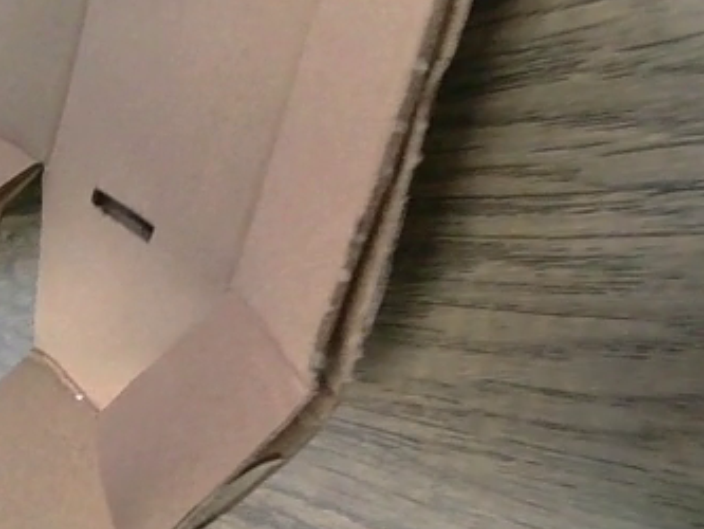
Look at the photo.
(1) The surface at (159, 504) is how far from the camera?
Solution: About 125 mm.
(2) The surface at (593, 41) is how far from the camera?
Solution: About 119 mm.
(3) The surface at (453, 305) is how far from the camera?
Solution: About 134 mm.
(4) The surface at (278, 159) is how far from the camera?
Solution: About 159 mm.
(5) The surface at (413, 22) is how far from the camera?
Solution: About 123 mm.
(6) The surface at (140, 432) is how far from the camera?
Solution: About 143 mm.
